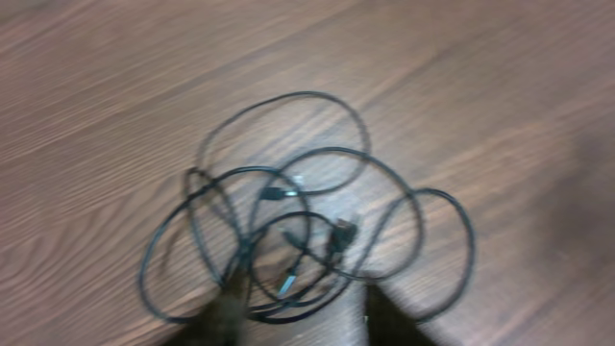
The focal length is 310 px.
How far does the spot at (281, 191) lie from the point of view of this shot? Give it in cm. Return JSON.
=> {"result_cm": 32.8}
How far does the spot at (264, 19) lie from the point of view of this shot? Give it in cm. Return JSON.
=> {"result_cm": 36.6}
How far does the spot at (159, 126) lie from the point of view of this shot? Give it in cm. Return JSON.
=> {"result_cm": 33.9}
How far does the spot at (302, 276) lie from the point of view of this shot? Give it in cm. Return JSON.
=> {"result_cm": 31.5}
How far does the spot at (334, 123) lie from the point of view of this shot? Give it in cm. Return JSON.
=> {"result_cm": 34.5}
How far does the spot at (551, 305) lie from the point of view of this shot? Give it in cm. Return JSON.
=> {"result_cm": 31.8}
